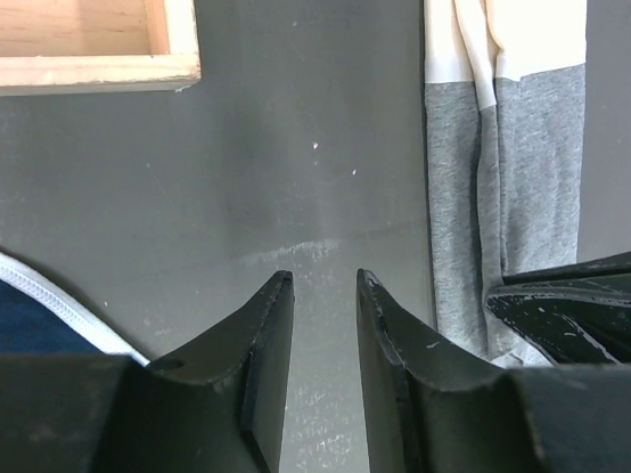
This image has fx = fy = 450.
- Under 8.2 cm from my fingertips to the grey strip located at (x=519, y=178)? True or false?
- False.
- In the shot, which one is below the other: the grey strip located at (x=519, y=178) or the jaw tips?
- The jaw tips.
